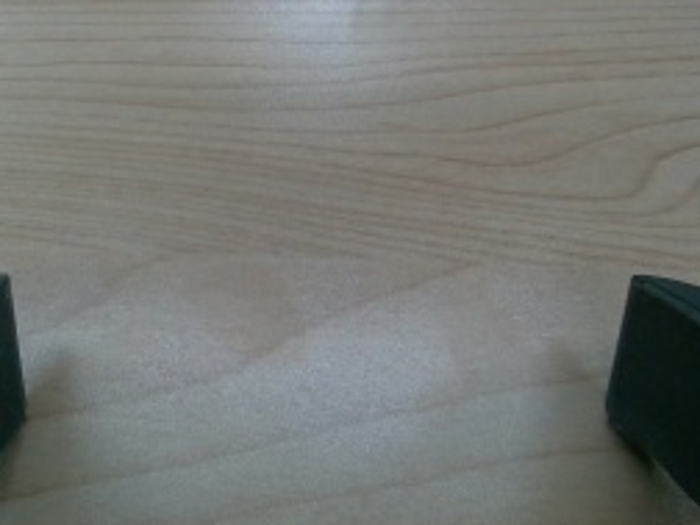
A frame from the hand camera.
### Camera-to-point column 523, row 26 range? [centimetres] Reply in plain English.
The distance between the lens and point column 523, row 26 is 14.1 cm.

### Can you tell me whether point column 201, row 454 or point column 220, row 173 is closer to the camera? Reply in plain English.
Out of point column 201, row 454 and point column 220, row 173, closest to the camera is point column 201, row 454.

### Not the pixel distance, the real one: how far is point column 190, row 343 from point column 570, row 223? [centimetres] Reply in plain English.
Point column 570, row 223 lies at a distance from point column 190, row 343 of about 7.3 cm.

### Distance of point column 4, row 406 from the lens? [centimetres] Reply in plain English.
Point column 4, row 406 appears at a camera distance of 7.6 cm.

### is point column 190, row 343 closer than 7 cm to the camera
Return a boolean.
False

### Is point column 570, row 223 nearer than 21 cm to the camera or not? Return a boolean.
True

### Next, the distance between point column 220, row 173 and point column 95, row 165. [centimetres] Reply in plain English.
From point column 220, row 173 to point column 95, row 165 it is 2.5 cm.

